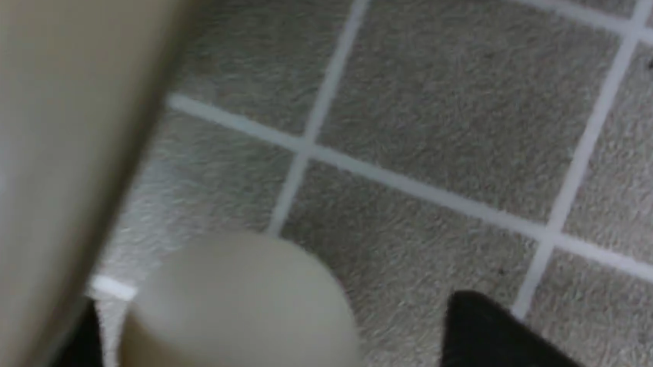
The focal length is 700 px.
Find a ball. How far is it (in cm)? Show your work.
Pixel: (240, 358)
Endpoints: (122, 331), (356, 331)
Apparent size = 356 − 122 = 234 px
Physical size ≈ 3.7 cm
Depth = focal length × physical size / apparent size = 700 × 3.7 / 234 = 11.1 cm
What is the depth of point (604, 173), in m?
0.131
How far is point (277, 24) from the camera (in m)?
0.138
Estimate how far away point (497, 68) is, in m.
0.133
